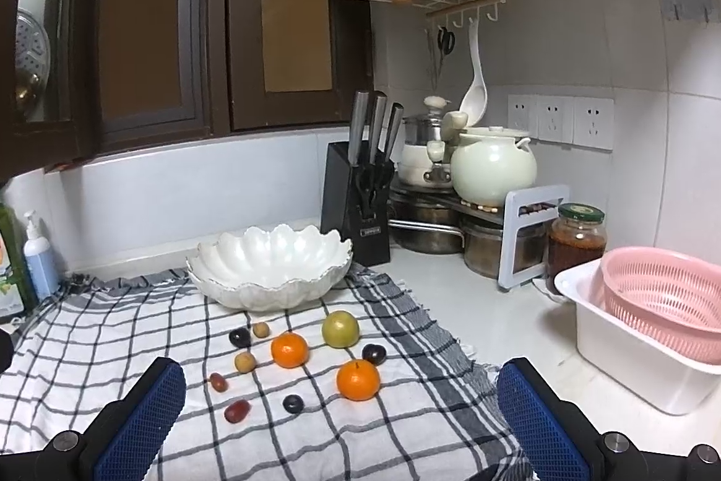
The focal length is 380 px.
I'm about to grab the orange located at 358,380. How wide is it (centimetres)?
4.6 centimetres
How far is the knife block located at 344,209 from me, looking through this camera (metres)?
0.689 metres
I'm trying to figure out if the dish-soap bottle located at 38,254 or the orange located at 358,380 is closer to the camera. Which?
the orange
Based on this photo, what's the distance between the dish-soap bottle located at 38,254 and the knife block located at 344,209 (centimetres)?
59.7 centimetres
